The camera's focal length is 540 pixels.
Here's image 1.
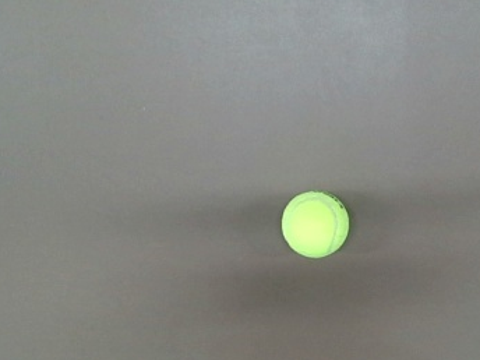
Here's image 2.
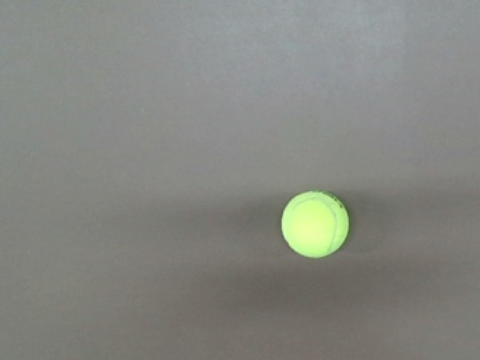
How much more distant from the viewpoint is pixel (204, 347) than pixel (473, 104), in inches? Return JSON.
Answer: {"answer_in": 3.4}
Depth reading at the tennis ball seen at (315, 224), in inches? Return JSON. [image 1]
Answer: {"answer_in": 18.9}
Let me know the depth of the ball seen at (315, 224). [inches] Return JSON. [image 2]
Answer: {"answer_in": 18.9}
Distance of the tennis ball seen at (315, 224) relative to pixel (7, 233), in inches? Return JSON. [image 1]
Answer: {"answer_in": 13.6}
